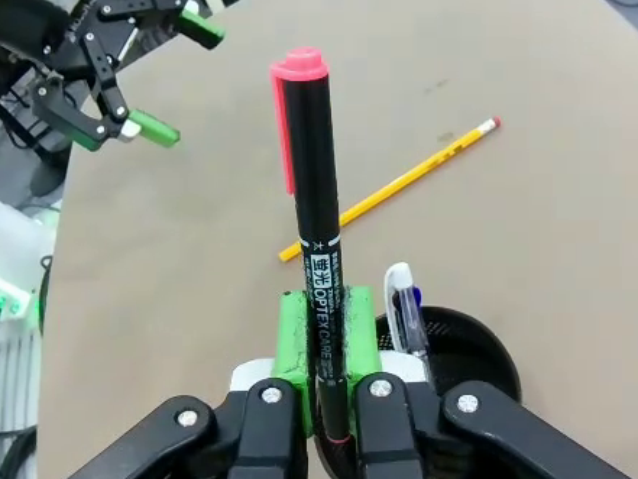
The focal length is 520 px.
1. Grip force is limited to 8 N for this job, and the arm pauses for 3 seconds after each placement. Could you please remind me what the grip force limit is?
The grip force limit is 8 N.
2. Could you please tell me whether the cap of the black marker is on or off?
The cap is on.
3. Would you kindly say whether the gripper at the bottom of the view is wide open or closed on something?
Closed on a marker.
4. At what distance from the camera does pixel (232, 74) appear?
53.1 cm
5. which of the whitish pen at (405, 306) and pixel (606, 391) does the camera see from farther away
pixel (606, 391)
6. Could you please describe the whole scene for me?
A gripper with green finger pads is holding a black marker with a pink cap above a tan tabletop. A yellow pencil lies on the table, and a round black mesh holder with a pen in it is partly hidden behind the gripper. Another robotic gripper with green tips is visible at the upper left.
